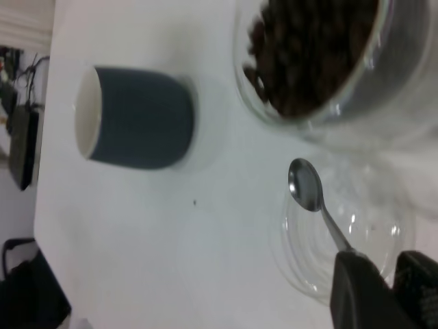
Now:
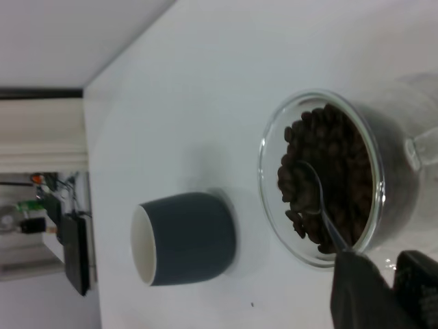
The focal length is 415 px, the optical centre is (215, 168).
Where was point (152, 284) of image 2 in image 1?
[89, 157]
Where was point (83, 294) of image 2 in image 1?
[23, 189]
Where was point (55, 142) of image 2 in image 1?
[17, 12]
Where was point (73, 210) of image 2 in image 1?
[28, 102]
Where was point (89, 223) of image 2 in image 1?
[42, 116]
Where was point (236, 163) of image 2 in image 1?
[212, 47]
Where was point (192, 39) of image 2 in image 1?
out of view
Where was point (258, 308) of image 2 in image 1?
[199, 206]
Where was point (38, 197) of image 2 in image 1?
out of view
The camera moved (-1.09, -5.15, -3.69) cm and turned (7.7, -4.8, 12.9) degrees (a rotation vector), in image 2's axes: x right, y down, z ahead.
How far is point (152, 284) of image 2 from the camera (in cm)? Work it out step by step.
Match in image 1: (89, 157)
Lens distortion: small
Corrected for the turn = (89, 157) rotated by (-7.7, 4.8, -12.9) degrees = (132, 236)
Disparity in y = 236 - 284 = -48 px
Pixels from centre = 236 - 168 = 68 px
Depth = (focal length * move down - pixels from centre * move ahead) / disparity = (415 * (-5.15) - 68 * (-3.69)) / (-48) = (-2137.25 - (-250.92)) / (-48) = -1886.33 / (-48) = 39.3 cm
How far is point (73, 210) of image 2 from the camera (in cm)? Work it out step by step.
Match in image 1: (28, 102)
Lens distortion: small
Corrected for the turn = (28, 102) rotated by (-7.7, 4.8, -12.9) degrees = (66, 197)
Disparity in y = 197 - 210 = -13 px
Pixels from centre = 197 - 168 = 29 px
Depth = (focal length * move down - pixels from centre * move ahead) / disparity = (415 * (-5.15) - 29 * (-3.69)) / (-13) = (-2137.25 - (-107.01)) / (-13) = -2030.24 / (-13) = 156.2 cm
